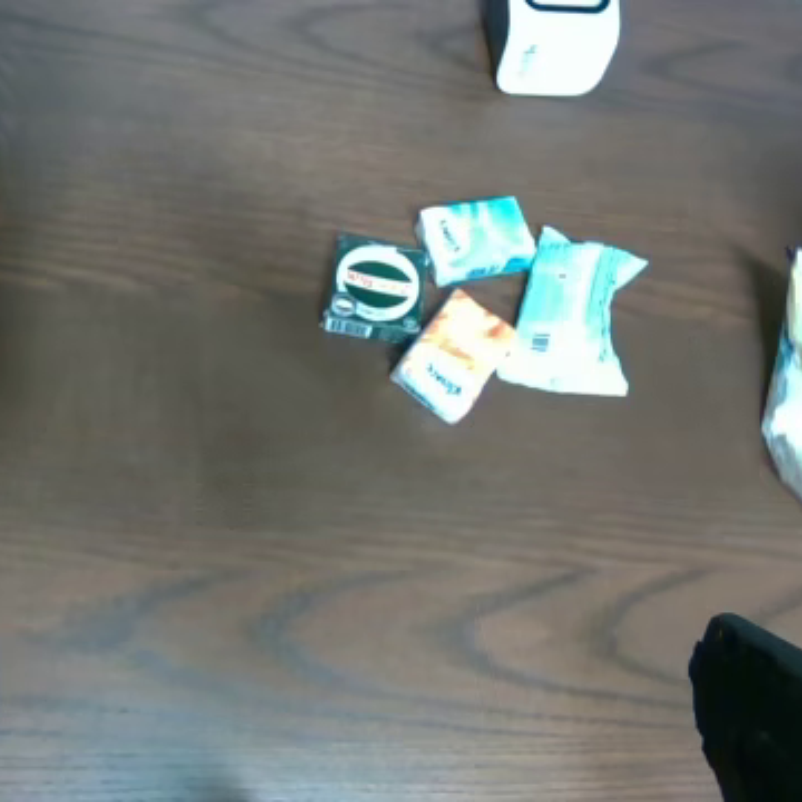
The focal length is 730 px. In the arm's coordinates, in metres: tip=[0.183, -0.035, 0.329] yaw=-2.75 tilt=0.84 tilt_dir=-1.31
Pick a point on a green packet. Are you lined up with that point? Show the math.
Green packet: pixel (379, 277)
Going straight down, the gripper lands at: (245, 677)
Gap right in the picture ≈ 0.075 m
Gap up in the picture ≈ 0.249 m
Picture right, in the arm's axes = (cos(yaw), sin(yaw)) = (cos(-2.75), sin(-2.75)) = (-0.924, -0.382)
Picture up, in the arm's axes = (-sin(yaw), cos(yaw)) = (0.382, -0.924)
Move = gap right × picture right + gap up × picture up = 0.075 × (-0.924, -0.382) + 0.249 × (0.382, -0.924) = (0.026, -0.259) m
Goal = tip + move = (0.183, -0.035) + (0.026, -0.259) = (0.209, -0.294) m
Distance to move = √(0.026² + (-0.259)²) = 0.260 m
Lined up (within 0.02 m)? 0.260 ≥ 0.02, so no
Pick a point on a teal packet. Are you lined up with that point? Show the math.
Teal packet: pixel (477, 241)
Going straight down, the gripper lands at: (245, 677)
Gap right in the picture ≈ 0.142 m
Gap up in the picture ≈ 0.279 m
Picture right, in the arm's axes = (cos(yaw), sin(yaw)) = (cos(-2.75), sin(-2.75)) = (-0.924, -0.382)
Picture up, in the arm's axes = (-sin(yaw), cos(yaw)) = (0.382, -0.924)
Move = gap right × picture right + gap up × picture up = 0.142 × (-0.924, -0.382) + 0.279 × (0.382, -0.924) = (-0.025, -0.312) m
Goal = tip + move = (0.183, -0.035) + (-0.025, -0.312) = (0.158, -0.347) m
Distance to move = √((-0.025)² + (-0.312)²) = 0.313 m
Lined up (within 0.02 m)? 0.313 ≥ 0.02, so no
